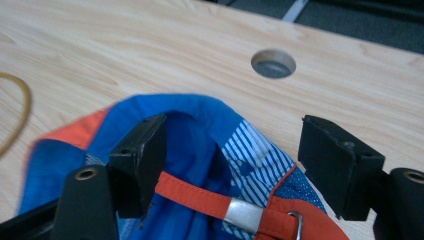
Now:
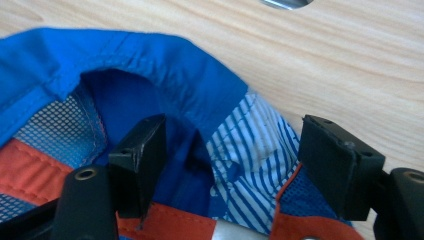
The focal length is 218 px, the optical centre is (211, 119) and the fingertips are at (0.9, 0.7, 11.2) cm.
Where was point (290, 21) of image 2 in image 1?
[277, 87]
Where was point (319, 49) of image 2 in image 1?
[296, 105]
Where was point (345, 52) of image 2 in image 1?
[313, 107]
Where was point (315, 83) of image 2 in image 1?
[293, 126]
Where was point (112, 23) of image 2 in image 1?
[161, 86]
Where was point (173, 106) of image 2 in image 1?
[202, 131]
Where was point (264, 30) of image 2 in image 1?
[260, 92]
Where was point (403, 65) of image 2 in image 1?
[350, 116]
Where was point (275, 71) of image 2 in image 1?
[267, 118]
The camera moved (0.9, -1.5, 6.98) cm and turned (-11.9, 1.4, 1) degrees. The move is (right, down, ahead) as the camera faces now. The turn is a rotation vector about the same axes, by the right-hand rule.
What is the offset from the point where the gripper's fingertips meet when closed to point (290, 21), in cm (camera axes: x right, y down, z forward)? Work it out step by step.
Match in image 1: (277, 87)
Lens distortion: small
Corrected for the turn = (277, 87) rotated by (11.9, -1.4, -1) degrees = (274, 38)
Shift in y = 38 − 21 = 17 px
Pixels from centre = 38 − 119 = -81 px
Depth = (focal length × move down − pixels from centre × move ahead) / shift = (218 × (-1.5) − (-81) × 6.98) / 17 = (-327 − (-565.38)) / 17 = 238.38 / 17 = 14.0 cm
Right of the camera = (x − centre x) × depth / focal length = (290 − 211) × 14.0 / 218 = 5.1 cm
Down from the camera = (y − centre y) × depth / focal length = (21 − 119) × 14.0 / 218 = -6.3 cm
From the fingertips = (right, down, depth) − fingertips = (5.1, -6.3, 14.0) − (0.9, 0.7, 11.2) = (4.2, -7.0, 2.8) cm
Is that point where the fingertips would close? no
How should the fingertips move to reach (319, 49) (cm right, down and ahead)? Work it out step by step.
Match in image 1: (296, 105)
Lens distortion: small
Corrected for the turn = (296, 105) rotated by (11.9, -1.4, -1) degrees = (292, 57)
Shift in x = 292 − 319 = -27 px
Pixels from centre = 292 − 211 = 81 px
Depth = (focal length × move right − pixels from centre × move ahead) / shift = (218 × 0.9 − 81 × 6.98) / (-27) = (196.2 − 565.38) / (-27) = -369.18 / (-27) = 13.7 cm
Right of the camera = (x − centre x) × depth / focal length = (319 − 211) × 13.7 / 218 = 6.8 cm
Down from the camera = (y − centre y) × depth / focal length = (49 − 119) × 13.7 / 218 = -4.4 cm
From the fingertips = (right, down, depth) − fingertips = (6.8, -4.4, 13.7) − (0.9, 0.7, 11.2) = (5.9, -5.1, 2.5) cm
Is that point where the fingertips would close? no
